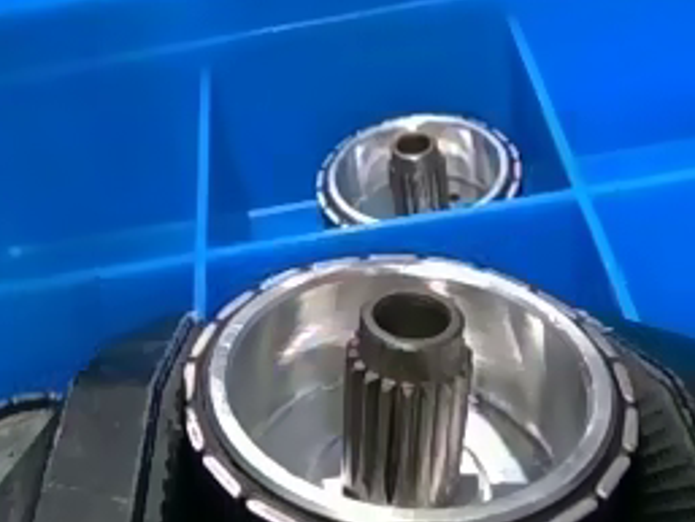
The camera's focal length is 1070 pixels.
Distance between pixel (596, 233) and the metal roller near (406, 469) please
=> 7 cm
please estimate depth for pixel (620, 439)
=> 8 cm
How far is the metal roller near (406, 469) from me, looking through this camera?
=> 8 cm
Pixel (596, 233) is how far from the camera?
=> 14 cm
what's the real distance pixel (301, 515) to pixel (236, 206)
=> 10 cm
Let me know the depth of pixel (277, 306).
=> 9 cm
